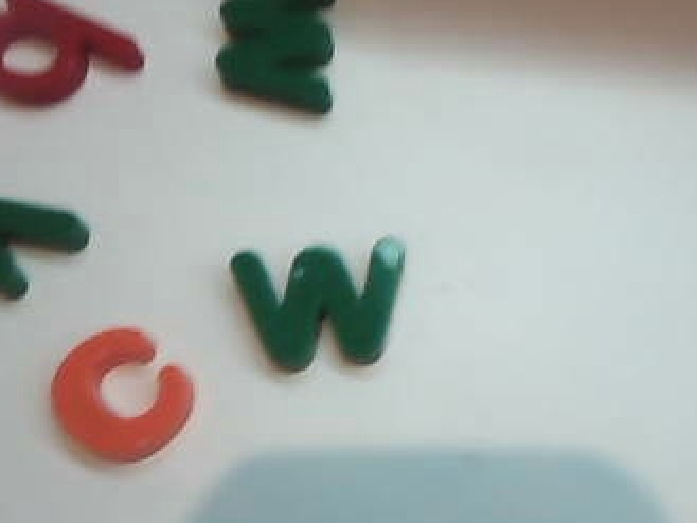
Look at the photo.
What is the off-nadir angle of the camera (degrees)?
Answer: 27 deg
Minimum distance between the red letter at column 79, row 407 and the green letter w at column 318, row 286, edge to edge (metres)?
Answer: 0.014 m
